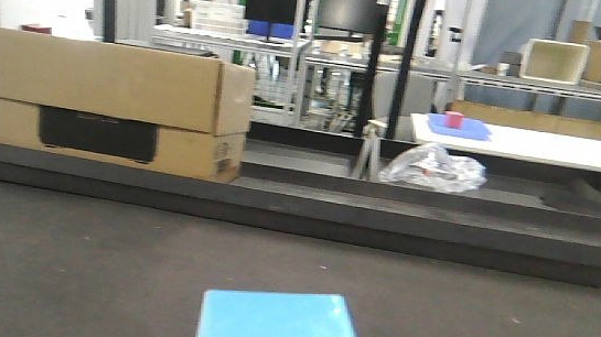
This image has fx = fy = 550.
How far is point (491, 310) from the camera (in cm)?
82.7
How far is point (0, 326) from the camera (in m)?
0.67
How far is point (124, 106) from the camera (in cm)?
99.9
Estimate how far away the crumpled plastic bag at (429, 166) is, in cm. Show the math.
Physical size ≈ 26.8 cm
Edge pixels: (391, 160), (485, 175)
Size in the image = sqrt((485 - 391)^2 + (175 - 160)^2) = 95 px
Depth = focal length * physical size / size in the image = 550 * 26.8 / 95 = 155.2 cm
